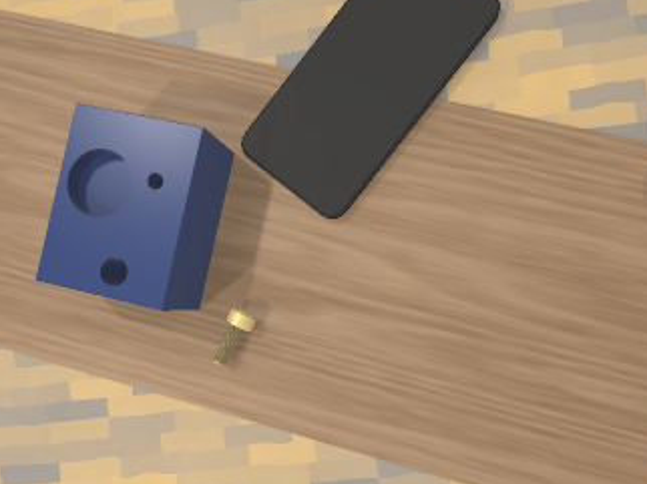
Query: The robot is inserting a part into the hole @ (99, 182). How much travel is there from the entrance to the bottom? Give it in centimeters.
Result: 1.0 centimeters
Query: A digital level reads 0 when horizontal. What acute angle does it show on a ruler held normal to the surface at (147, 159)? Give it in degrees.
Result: 90°
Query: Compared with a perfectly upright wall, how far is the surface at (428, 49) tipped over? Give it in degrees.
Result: 90°
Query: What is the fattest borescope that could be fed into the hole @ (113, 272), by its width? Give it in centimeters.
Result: 1.5 centimeters
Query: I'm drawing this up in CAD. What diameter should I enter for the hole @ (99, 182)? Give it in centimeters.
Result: 3.5 centimeters
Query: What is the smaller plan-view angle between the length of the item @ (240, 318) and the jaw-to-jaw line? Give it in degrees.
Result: 63°
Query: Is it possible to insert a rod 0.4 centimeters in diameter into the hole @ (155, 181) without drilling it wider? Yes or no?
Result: Yes
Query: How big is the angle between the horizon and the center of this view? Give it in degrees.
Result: 79°
